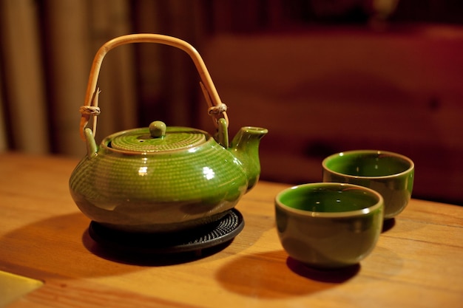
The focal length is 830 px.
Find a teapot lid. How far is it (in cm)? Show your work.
Position in the image: (157, 139)
Edge pixels: (108, 143), (208, 135)
Apparent size = √((208 - 108)² + (143 - 135)²) = 100 px
True size ≈ 8.5 cm
Depth = focal length · true size / apparent size = 830 · 8.5 / 100 = 70.5 cm
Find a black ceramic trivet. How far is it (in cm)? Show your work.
Position in the image: (170, 238)
Edge pixels: (95, 241), (242, 227)
Apparent size = √((242 - 95)² + (241 - 227)²) = 148 px
True size ≈ 12.2 cm
Depth = focal length · true size / apparent size = 830 · 12.2 / 148 = 68.4 cm
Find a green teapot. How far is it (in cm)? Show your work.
Position in the image: (163, 162)
Edge pixels: (74, 170), (257, 156)
Apparent size = √((257 - 74)² + (170 - 156)²) = 184 px
True size ≈ 14.8 cm
Depth = focal length · true size / apparent size = 830 · 14.8 / 184 = 66.8 cm
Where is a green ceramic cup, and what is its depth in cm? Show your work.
Position in the image: (328, 223)
Edge pixels: (276, 223), (382, 223)
Apparent size = 382 - 276 = 106 px
True size ≈ 7.9 cm
Depth = focal length · true size / apparent size = 830 · 7.9 / 106 = 61.9 cm
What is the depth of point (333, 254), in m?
0.62
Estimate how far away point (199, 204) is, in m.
0.66
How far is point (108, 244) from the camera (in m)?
0.68
